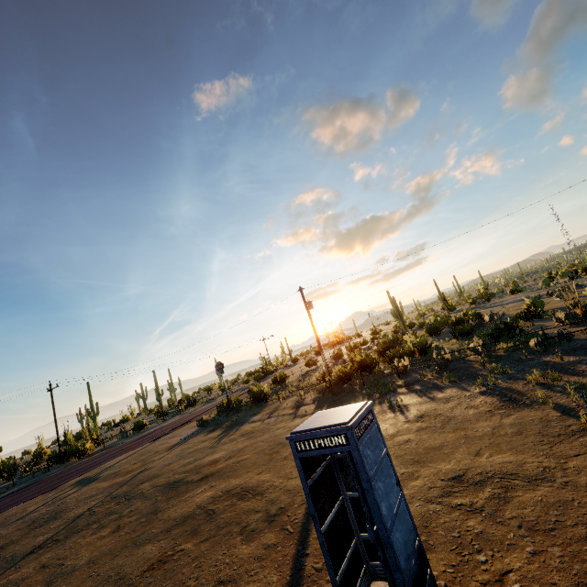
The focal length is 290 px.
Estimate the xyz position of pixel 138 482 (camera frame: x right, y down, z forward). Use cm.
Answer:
(-743, 910, 1411)

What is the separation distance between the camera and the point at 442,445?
8398 millimetres

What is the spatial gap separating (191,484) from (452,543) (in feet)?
33.6

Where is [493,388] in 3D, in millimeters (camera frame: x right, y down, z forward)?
(7804, 3697, 11430)

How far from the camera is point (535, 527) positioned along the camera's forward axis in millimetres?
4652

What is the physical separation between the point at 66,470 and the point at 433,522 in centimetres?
3042

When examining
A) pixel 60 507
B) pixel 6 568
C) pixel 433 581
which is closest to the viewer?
pixel 433 581

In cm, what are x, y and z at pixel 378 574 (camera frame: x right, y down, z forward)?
(128, 425, 443)

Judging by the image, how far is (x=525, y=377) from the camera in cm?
1157

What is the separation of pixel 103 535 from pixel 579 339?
21445 millimetres

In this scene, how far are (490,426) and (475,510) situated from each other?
386 cm

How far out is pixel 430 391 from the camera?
1392 cm

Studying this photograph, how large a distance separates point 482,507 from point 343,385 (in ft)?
55.7

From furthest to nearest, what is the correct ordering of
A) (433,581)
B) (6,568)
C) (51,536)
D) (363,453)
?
(51,536) > (6,568) > (433,581) > (363,453)

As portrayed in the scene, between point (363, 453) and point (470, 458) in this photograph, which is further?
point (470, 458)

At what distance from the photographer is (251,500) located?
8758 millimetres

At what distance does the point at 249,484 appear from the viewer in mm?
9859

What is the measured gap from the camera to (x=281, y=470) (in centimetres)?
1023

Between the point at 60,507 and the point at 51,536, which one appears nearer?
the point at 51,536

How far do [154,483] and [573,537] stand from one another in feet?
47.6

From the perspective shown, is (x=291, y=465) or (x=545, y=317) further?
(x=545, y=317)

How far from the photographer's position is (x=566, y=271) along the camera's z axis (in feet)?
220

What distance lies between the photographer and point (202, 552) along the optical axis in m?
6.98
